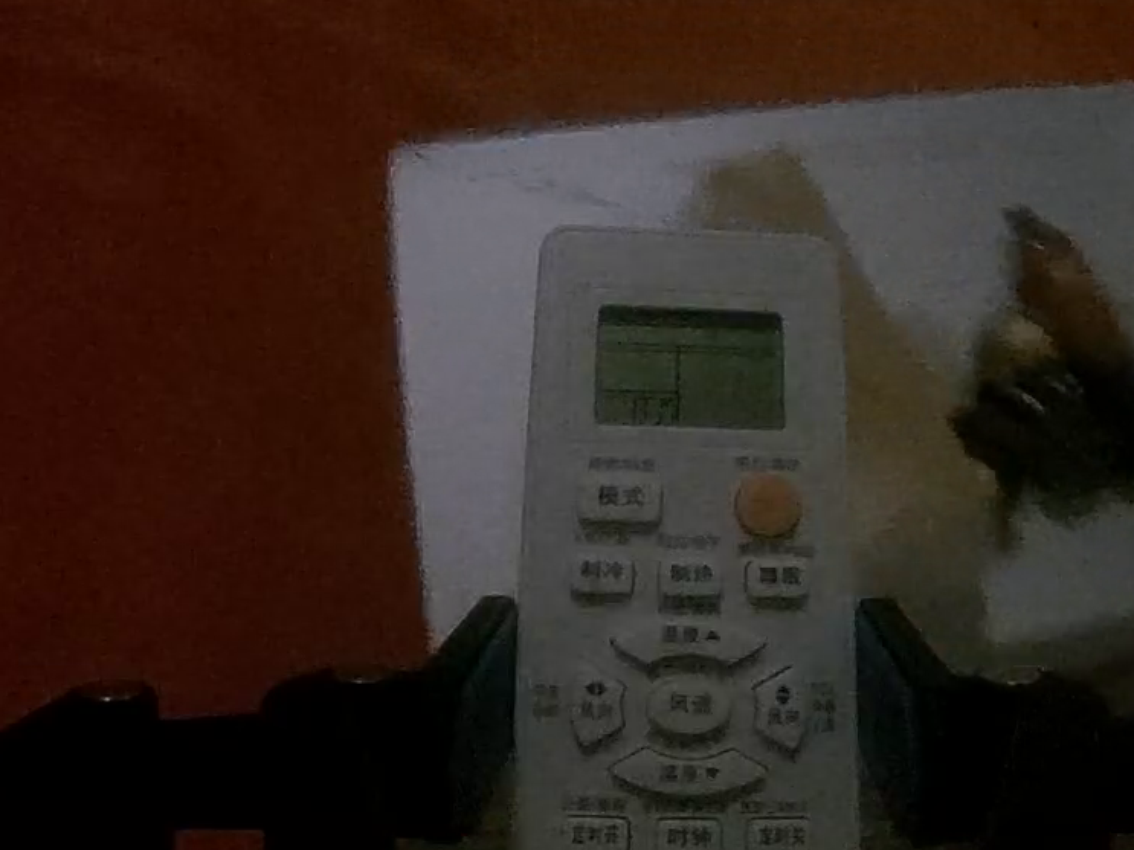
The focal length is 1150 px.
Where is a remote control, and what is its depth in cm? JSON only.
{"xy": [681, 589], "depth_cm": 13.2}
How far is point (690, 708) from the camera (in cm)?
12.6
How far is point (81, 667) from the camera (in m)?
0.365
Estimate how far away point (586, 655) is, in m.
0.129
